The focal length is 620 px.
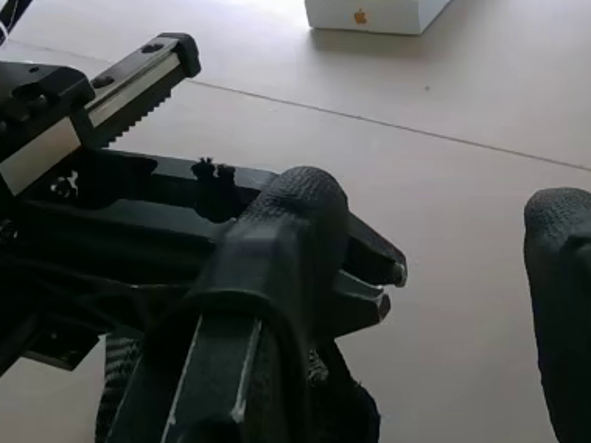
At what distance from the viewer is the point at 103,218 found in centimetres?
12.3

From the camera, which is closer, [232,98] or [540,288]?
[540,288]

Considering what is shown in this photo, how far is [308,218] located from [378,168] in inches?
8.59

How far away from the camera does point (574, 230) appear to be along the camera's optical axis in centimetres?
7.5

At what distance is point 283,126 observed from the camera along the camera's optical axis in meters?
0.351

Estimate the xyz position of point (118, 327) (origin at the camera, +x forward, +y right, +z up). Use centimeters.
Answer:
(12.9, -3.5, -2.1)

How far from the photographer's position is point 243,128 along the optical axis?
1.180ft

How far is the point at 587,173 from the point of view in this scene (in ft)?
0.883

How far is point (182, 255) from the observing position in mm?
117

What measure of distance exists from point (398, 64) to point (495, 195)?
0.141 m

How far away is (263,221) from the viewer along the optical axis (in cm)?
8.5

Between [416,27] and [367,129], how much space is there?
112 millimetres

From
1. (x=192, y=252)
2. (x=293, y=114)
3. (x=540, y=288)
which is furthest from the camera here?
(x=293, y=114)

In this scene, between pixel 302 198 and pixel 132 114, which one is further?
pixel 132 114

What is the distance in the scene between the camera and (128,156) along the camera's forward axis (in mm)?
139

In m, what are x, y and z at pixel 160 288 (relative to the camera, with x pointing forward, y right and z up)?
(0.118, -0.025, -0.012)

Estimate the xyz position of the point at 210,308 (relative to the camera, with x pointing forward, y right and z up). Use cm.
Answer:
(6.8, -0.9, -0.9)

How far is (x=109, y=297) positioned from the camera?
12.5cm

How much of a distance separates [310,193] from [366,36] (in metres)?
0.351

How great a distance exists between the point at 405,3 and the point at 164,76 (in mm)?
274

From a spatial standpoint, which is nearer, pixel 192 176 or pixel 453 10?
pixel 192 176

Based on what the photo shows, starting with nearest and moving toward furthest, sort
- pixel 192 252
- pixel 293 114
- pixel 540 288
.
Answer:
pixel 540 288
pixel 192 252
pixel 293 114
